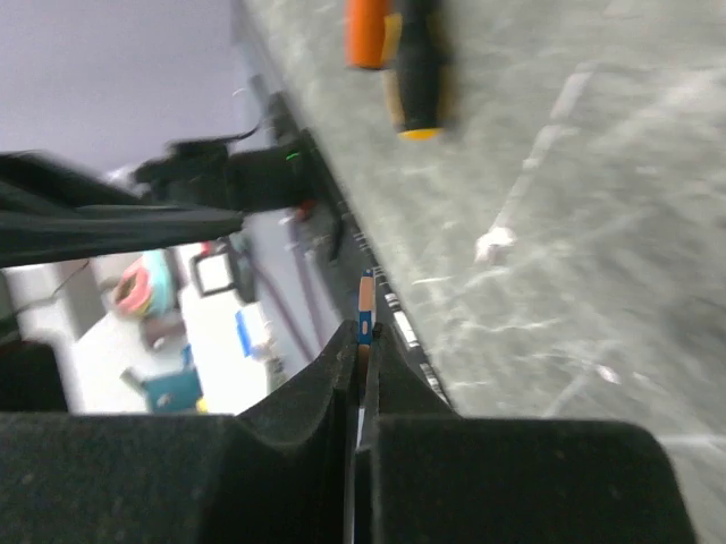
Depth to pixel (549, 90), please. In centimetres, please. approximately 18.8 centimetres
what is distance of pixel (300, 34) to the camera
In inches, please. approximately 17.5 inches
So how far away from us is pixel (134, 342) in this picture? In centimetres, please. approximately 276.0 centimetres
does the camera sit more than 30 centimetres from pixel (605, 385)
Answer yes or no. no
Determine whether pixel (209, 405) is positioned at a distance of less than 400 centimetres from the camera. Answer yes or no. yes
